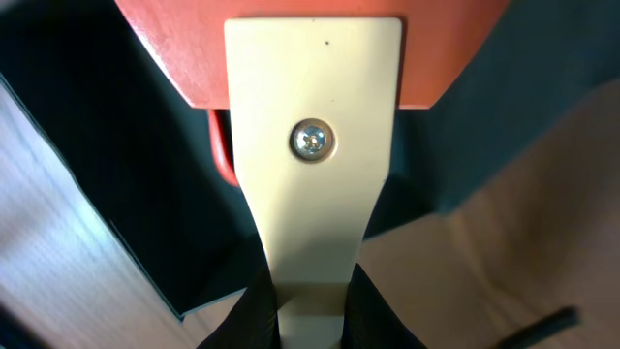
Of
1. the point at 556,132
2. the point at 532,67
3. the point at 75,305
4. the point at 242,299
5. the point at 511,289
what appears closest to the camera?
the point at 242,299

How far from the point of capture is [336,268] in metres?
0.08

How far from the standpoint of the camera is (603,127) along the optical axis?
0.27 m

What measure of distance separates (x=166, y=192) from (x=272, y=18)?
0.739 ft

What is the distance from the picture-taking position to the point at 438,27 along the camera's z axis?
0.183ft

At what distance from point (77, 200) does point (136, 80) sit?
0.385 feet

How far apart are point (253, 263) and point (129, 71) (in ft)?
0.56

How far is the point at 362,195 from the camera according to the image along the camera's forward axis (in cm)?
6.7

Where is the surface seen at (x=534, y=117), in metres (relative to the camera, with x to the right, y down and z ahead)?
(0.168, -0.041, 0.230)

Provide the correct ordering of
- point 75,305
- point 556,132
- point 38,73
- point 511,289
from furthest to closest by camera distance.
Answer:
point 511,289 > point 75,305 > point 556,132 > point 38,73

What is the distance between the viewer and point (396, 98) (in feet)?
0.20

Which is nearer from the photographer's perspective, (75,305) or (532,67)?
(532,67)

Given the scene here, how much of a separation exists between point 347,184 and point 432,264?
275mm

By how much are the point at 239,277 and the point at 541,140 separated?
277 millimetres

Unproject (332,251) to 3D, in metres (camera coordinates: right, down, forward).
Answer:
(0.006, 0.018, 0.074)

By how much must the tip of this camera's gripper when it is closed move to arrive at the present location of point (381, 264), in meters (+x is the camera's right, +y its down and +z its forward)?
(0.071, 0.052, 0.204)

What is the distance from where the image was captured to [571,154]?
27.6 centimetres

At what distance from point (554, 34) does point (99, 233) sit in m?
0.40

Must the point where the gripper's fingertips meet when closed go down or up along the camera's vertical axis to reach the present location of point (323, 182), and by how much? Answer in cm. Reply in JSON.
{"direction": "up", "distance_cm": 3.3}

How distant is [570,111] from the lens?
0.26 metres

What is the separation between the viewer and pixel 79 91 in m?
0.20

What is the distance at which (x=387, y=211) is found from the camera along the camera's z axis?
25.7cm

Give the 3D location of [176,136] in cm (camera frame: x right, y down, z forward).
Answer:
(-10.3, -2.9, 24.9)

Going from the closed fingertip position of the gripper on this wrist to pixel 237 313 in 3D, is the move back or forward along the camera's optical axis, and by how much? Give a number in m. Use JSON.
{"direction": "back", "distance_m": 0.030}

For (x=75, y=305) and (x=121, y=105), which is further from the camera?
(x=75, y=305)

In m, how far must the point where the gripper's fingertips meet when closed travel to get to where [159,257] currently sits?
0.15

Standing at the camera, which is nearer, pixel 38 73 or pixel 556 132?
pixel 38 73
